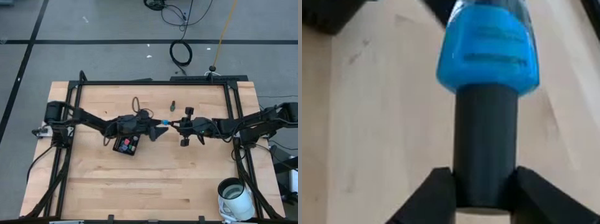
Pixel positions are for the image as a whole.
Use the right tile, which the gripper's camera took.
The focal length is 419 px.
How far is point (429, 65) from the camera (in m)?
0.305
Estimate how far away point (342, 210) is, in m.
0.211
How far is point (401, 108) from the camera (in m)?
0.269
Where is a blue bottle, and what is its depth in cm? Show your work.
Location: (488, 38)
Opposite edges: (445, 31), (533, 36)
Apparent span = √((533 - 445)² + (36 - 31)²) = 88 px
Real span ≈ 2.3 cm
Distance = focal length · real span / apparent span = 419 · 2.3 / 88 = 11.0 cm
